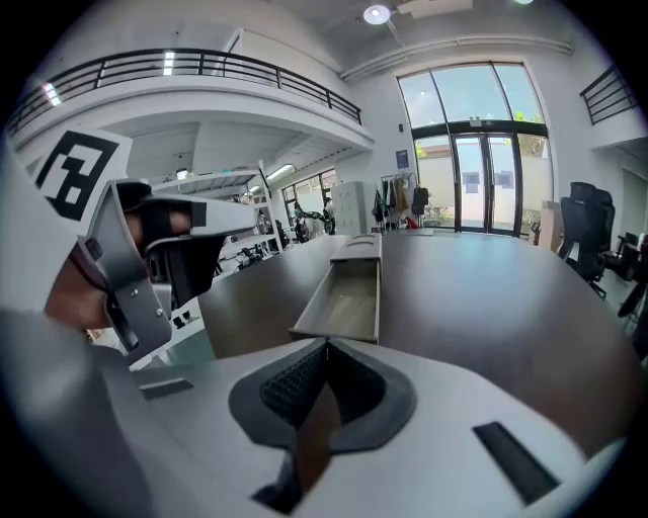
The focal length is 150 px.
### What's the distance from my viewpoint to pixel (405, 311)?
0.26 metres

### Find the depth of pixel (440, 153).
2.92 metres

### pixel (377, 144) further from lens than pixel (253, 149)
Yep

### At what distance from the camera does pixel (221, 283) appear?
0.54 metres

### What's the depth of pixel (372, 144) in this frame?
3.61 metres

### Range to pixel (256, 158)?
3.35 metres

